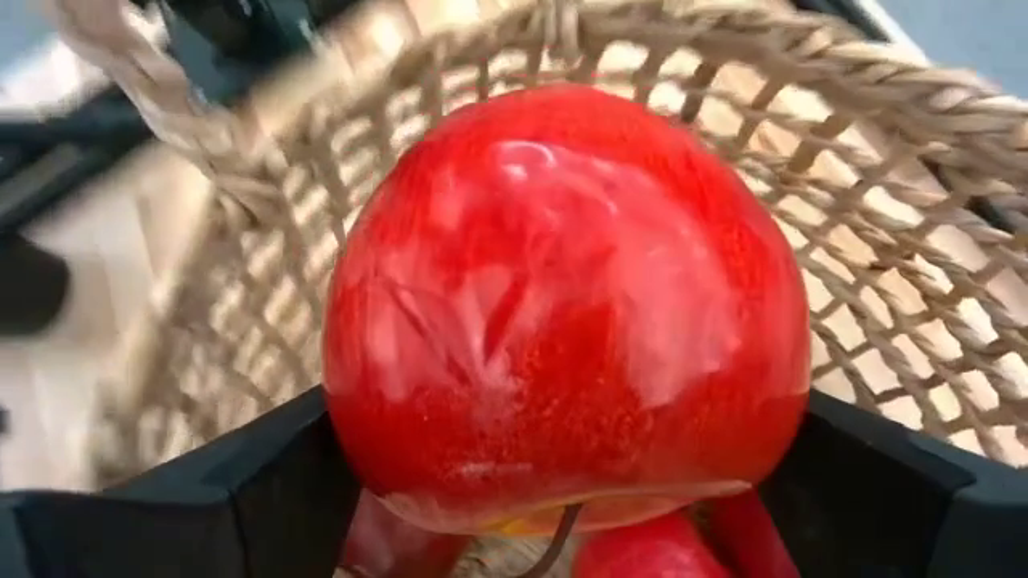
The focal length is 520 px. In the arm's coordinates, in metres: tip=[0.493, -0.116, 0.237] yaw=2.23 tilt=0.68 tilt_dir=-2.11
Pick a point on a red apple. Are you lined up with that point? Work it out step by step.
Red apple: at (564, 305)
Spot straight below the gripper: (559, 379)
Error right in the image ≈ 0.009 m
Error up in the image ≈ 0.004 m
Image right, in the arm's axes = (cos(yaw), sin(yaw)) = (cos(2.23), sin(2.23)) = (-0.612, 0.790)
Image up, in the arm's axes = (-sin(yaw), cos(yaw)) = (-0.790, -0.612)
Move = error right * image right + error up * image up = 0.009 * (-0.612, 0.790) + 0.004 * (-0.790, -0.612) = (-0.009, 0.005) m
Target = tip + move = (0.493, -0.116) + (-0.009, 0.005) = (0.484, -0.111) m
Length of the move = sqrt((-0.009)^2 + 0.005^2) = 0.010 m
Lined up (within 0.02 m)? 0.010 < 0.02, so yes
